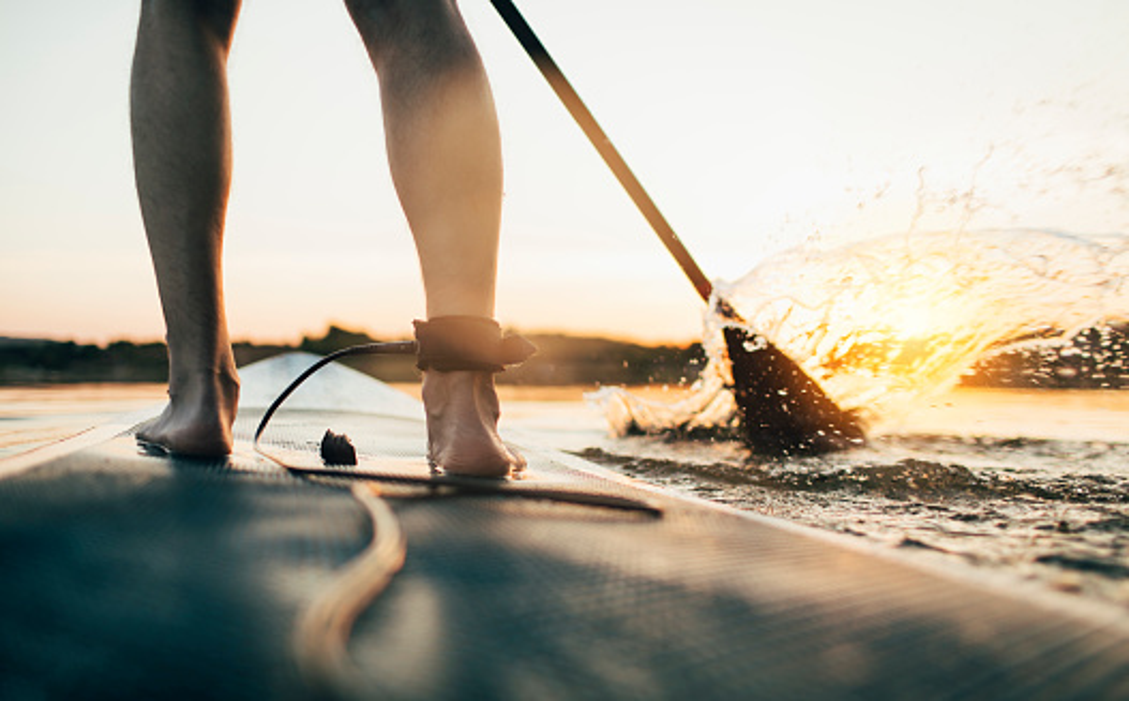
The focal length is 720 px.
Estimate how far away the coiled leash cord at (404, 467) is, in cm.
35.3
